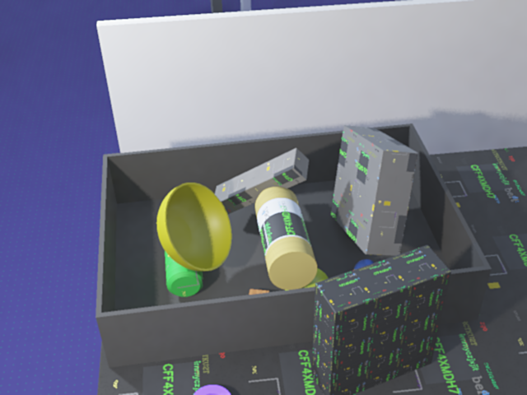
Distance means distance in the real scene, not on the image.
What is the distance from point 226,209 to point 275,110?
1.435 feet

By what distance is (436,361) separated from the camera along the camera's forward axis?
1.103m

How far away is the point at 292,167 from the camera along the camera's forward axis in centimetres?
119.7

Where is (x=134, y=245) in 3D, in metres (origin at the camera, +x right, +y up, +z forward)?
(-0.238, -0.089, 1.310)

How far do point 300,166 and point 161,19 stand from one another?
51.5 centimetres

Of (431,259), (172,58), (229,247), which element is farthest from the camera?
(172,58)

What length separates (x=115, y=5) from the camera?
4129mm

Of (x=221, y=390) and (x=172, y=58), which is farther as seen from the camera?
(x=172, y=58)

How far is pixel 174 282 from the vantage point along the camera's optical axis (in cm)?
117.8

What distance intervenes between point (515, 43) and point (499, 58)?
0.156 feet

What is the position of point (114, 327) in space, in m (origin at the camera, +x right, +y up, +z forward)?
(-0.220, -0.192, 1.048)

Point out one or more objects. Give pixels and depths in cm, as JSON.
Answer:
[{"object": "box", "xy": [378, 321], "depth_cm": 96.7}, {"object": "bowl", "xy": [194, 227], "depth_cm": 123.0}]

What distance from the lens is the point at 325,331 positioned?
971mm

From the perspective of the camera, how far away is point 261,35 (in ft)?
5.051

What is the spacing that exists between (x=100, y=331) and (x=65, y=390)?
3.897 feet

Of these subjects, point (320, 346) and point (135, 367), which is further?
point (135, 367)

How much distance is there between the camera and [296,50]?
1.572 meters

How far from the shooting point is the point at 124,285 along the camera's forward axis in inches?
48.62
